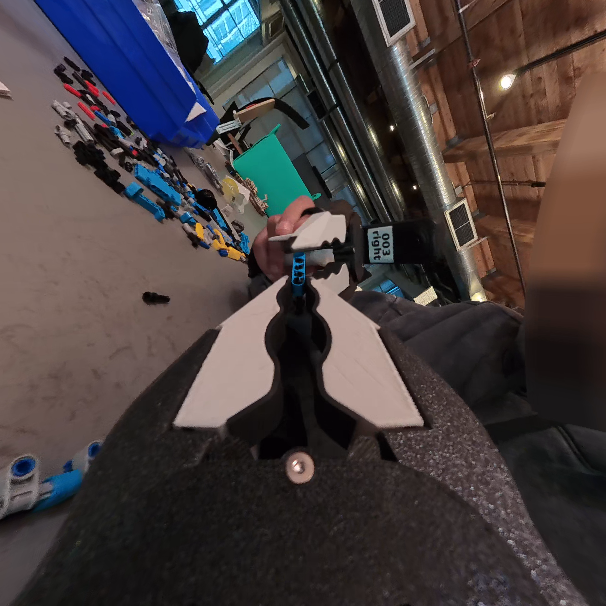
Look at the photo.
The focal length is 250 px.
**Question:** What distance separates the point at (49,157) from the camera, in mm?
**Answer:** 190 millimetres

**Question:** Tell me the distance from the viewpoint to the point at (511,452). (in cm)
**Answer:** 24.4 centimetres

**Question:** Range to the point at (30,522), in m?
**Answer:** 0.086 metres

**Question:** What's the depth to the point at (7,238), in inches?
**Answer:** 5.2 inches

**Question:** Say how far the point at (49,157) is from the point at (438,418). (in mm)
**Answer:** 292 millimetres

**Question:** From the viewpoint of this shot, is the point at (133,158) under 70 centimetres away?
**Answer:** yep

